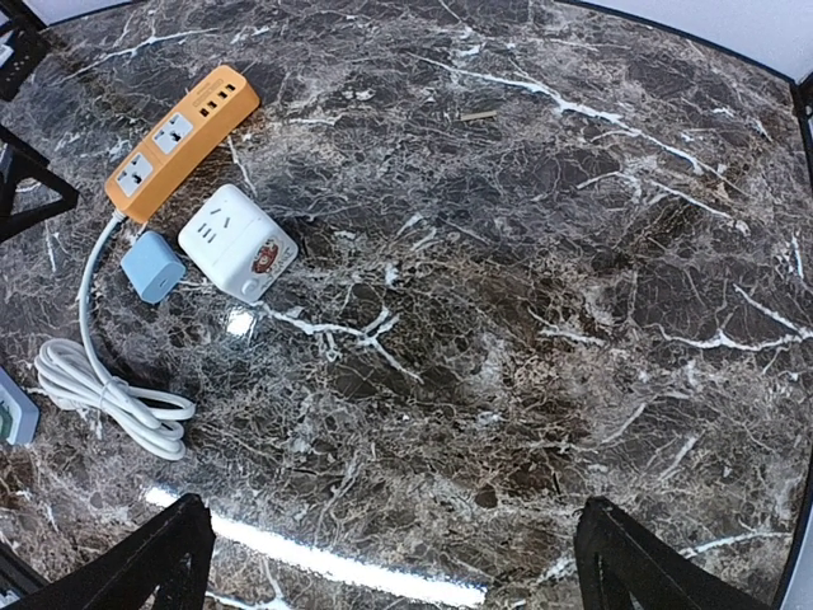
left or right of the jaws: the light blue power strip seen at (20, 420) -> left
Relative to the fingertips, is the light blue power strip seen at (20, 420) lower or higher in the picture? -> higher
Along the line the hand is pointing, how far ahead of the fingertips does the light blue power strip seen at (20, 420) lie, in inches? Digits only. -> 6.3
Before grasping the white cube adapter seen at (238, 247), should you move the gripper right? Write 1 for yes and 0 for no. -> 0
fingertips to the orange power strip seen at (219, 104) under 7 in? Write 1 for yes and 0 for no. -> 0
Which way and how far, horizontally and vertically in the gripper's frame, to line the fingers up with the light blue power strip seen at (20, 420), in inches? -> left 14.0; down 5.5
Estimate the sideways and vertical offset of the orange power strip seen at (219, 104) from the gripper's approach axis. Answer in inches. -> left 6.0; up 4.0
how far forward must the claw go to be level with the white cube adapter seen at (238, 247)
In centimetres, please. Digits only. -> 19.4
